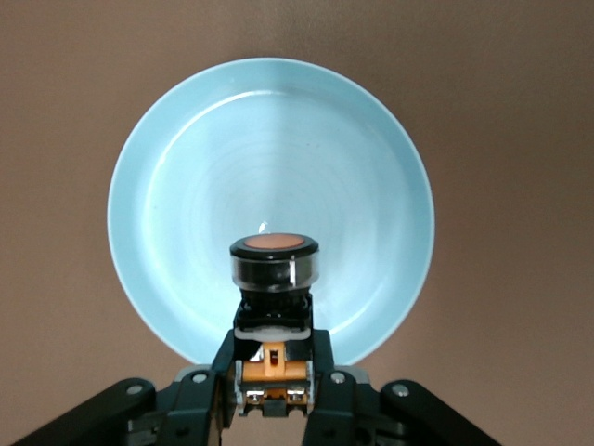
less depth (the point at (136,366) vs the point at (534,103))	The point at (534,103)
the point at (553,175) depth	20.8 centimetres
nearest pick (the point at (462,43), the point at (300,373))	The point at (300,373)
